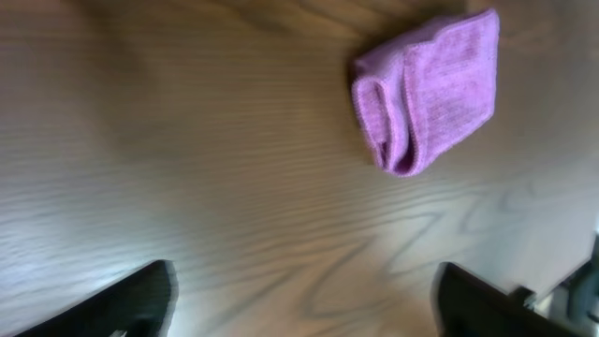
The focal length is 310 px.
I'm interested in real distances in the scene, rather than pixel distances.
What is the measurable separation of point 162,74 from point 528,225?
23.58 inches

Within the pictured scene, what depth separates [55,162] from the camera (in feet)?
0.500

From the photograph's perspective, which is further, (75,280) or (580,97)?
(580,97)

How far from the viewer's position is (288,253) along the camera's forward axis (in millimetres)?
246

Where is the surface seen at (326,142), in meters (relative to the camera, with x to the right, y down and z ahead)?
(0.019, -0.021, 0.244)

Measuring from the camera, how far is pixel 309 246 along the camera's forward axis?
0.841 feet

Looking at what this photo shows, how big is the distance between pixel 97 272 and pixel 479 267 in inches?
18.68

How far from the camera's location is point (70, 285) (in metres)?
0.167

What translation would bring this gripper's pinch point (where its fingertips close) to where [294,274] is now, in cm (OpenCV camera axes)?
(-0.5, 5.4, 15.9)

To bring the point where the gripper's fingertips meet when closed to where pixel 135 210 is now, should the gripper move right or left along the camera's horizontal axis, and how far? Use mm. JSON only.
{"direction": "left", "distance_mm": 97}

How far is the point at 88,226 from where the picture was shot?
0.166m

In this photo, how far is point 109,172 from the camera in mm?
166

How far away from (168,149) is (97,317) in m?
0.132

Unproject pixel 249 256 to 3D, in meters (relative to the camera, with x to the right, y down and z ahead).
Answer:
(-0.039, 0.064, 0.226)

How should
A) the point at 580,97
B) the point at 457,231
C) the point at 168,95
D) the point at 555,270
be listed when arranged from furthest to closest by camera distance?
the point at 555,270, the point at 580,97, the point at 457,231, the point at 168,95

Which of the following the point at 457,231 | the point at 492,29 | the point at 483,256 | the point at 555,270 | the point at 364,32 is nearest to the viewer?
the point at 364,32

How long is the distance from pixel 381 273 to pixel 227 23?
272mm

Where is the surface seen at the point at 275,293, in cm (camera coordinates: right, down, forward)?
(-2.1, 10.1, 24.7)

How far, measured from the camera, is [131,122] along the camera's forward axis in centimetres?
16.7

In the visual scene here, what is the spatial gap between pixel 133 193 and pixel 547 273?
2.572ft

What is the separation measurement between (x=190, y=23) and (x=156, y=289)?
0.486 feet

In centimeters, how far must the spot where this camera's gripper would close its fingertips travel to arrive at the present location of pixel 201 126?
12.6

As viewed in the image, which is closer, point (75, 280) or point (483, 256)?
point (75, 280)

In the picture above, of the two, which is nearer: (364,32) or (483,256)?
(364,32)

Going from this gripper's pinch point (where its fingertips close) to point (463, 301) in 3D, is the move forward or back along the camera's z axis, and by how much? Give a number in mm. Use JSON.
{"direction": "back", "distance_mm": 17}

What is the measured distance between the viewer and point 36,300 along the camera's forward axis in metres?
0.160

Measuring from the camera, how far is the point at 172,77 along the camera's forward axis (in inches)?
6.84
